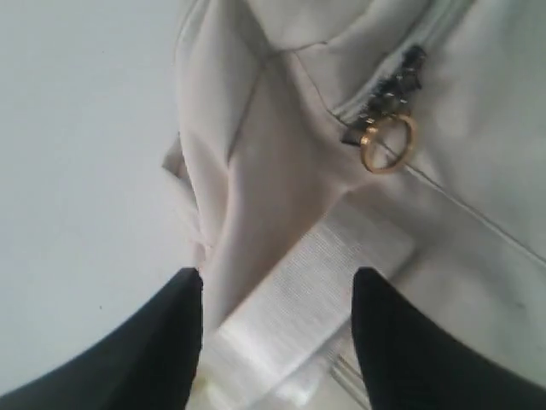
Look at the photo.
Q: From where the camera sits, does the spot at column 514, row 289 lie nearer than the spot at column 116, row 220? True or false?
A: true
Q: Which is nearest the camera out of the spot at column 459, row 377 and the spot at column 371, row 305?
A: spot at column 459, row 377
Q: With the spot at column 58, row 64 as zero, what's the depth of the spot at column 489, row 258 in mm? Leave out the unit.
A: -88
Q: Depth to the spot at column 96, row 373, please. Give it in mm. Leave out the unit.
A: 68
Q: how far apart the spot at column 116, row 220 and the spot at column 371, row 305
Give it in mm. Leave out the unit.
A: 222
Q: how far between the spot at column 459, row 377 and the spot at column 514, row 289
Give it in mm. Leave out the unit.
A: 175
